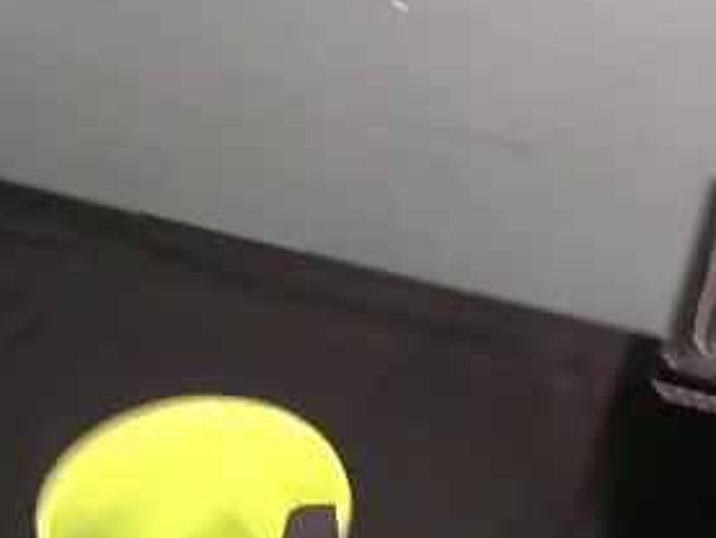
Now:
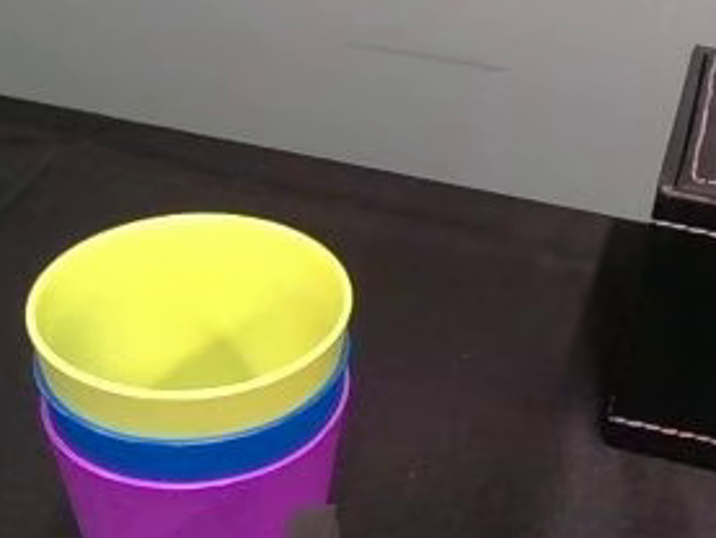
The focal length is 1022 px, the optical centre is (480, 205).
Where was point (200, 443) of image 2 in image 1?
out of view
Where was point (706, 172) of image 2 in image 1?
[714, 339]
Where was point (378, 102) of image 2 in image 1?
[411, 177]
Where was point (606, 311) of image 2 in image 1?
[619, 439]
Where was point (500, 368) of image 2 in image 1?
[511, 503]
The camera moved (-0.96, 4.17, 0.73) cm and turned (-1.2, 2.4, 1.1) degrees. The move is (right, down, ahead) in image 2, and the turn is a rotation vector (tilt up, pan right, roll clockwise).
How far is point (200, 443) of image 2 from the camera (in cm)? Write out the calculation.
In image 1: out of view, so can't triangulate
Estimated depth ~ 19.0 cm
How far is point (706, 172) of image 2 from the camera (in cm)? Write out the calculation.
In image 1: (714, 339)
Lens distortion: small
With the camera's turn undone = (714, 339) rotated by (1.2, -2.4, -1.1) degrees = (671, 312)
Parallax in y = 312 - 172 = 140 px
Pixels from centre = 312 - 205 = 107 px
Depth = (focal length * move down - pixels from centre * move ahead) / parallax = (1022 * 4.17 - 107 * 0.73) / 140 = (4261.74 - 78.11) / 140 = 4183.63 / 140 = 29.9 cm
